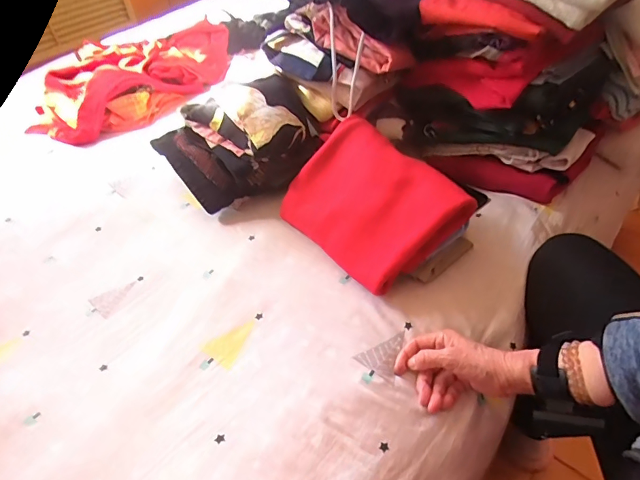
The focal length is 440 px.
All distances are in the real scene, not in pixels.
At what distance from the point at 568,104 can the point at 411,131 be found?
0.859ft

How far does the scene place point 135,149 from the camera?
89.0cm

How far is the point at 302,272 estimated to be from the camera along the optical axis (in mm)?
664

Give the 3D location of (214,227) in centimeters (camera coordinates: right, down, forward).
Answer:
(-18.5, -2.2, 76.3)

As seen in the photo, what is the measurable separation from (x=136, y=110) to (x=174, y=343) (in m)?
0.68

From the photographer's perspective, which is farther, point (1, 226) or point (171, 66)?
point (171, 66)

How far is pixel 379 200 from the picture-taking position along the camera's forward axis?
2.144ft

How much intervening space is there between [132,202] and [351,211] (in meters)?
0.42

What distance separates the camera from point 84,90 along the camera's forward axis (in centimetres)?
106.1

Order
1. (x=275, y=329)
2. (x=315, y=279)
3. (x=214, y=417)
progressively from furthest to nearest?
(x=315, y=279) → (x=275, y=329) → (x=214, y=417)

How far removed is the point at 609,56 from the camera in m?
0.67

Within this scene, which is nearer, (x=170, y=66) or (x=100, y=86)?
(x=100, y=86)

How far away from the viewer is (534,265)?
24.52 inches

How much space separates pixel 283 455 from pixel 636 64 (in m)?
0.73

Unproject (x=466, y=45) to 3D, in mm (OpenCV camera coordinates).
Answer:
(224, -297, 681)

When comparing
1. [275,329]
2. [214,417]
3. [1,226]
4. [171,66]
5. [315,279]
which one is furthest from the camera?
[171,66]

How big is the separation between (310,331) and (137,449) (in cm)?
24.7

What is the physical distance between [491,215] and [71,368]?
0.66 m

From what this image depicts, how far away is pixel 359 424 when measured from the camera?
0.48 m

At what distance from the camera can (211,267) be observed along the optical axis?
69.0 cm

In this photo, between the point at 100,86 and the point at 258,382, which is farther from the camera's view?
the point at 100,86

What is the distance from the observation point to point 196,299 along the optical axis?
0.64 m

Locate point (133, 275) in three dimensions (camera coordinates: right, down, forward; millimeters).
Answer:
(-298, 56, 691)
